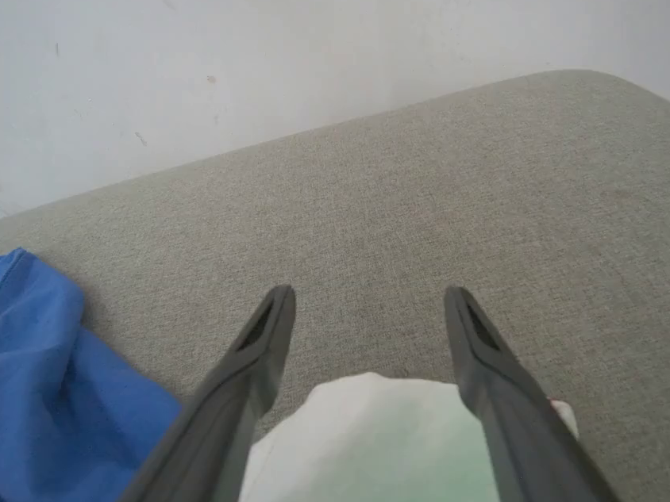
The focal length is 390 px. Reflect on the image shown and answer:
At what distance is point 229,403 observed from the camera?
74mm

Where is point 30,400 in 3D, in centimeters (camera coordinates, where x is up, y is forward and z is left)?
(-6.4, 17.6, 13.1)

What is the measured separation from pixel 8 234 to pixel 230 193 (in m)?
0.23

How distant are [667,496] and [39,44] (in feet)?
2.11

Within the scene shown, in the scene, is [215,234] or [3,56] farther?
[3,56]

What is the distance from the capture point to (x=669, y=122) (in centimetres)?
27.3

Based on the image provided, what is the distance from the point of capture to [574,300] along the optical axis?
7.03 inches

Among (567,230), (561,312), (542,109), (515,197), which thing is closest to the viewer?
(561,312)

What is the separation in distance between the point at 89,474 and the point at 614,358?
218mm

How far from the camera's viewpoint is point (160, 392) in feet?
0.61

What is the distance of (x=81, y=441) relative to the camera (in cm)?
17.4

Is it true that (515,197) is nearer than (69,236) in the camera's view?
Yes

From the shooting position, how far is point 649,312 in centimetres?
16.5

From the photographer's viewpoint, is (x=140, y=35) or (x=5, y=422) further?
(x=140, y=35)

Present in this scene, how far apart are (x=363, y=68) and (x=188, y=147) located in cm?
25.8

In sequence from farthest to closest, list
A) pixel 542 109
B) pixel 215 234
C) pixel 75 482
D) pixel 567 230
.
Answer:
pixel 542 109 > pixel 215 234 > pixel 567 230 > pixel 75 482

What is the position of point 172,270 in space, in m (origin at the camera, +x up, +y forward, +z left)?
(-0.012, 0.264, 0.105)

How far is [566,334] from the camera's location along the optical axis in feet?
0.55

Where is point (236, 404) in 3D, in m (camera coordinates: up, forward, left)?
(-0.029, 0.075, 0.018)

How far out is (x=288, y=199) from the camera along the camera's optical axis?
29.8 centimetres

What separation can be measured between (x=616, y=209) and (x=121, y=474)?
28.0 centimetres

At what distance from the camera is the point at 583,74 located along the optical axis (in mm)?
371

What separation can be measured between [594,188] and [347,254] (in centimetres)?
16.2
